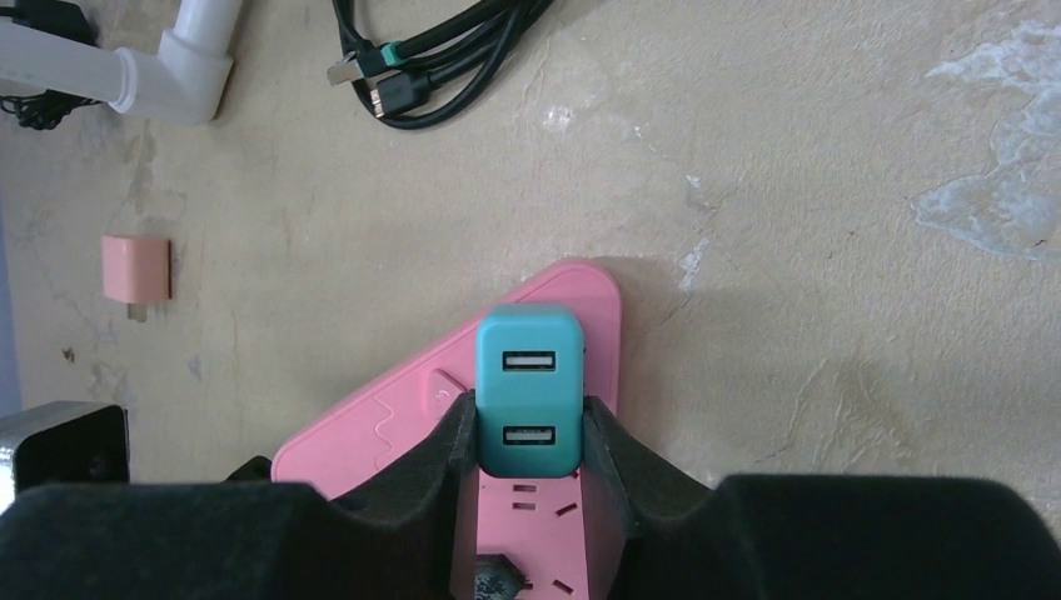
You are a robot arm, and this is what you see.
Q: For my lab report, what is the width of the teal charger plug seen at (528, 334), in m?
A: 0.025 m.
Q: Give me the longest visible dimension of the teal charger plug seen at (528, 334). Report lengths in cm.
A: 4.1 cm.
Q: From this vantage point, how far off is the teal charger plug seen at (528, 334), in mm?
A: 127 mm.
